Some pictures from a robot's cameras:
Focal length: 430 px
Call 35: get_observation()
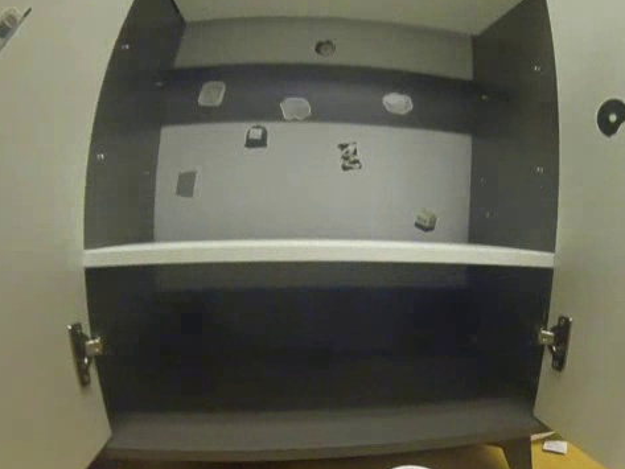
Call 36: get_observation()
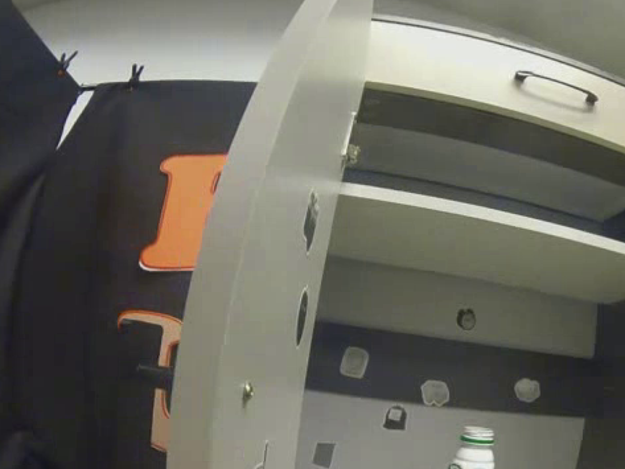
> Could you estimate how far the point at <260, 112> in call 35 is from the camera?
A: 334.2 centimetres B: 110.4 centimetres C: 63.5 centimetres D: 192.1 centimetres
C
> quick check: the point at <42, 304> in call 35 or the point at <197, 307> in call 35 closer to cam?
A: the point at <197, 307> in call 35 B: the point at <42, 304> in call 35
B
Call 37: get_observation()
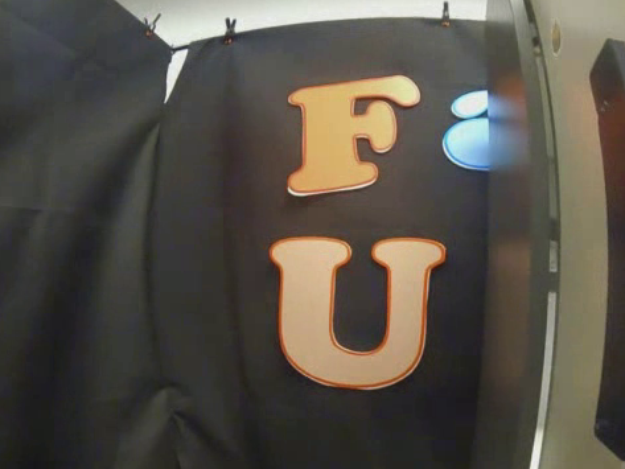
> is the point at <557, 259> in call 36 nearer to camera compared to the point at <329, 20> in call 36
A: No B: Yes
A
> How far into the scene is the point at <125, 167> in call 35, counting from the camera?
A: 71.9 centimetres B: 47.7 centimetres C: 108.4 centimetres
B
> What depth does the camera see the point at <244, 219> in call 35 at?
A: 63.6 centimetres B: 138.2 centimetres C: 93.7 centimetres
A
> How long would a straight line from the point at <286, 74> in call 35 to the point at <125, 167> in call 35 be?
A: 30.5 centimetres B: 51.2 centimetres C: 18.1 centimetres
A
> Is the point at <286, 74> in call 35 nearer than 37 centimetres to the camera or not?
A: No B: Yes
A
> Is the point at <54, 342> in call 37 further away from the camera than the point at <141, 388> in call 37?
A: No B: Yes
A
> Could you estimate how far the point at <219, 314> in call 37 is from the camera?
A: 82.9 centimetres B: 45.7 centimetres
A
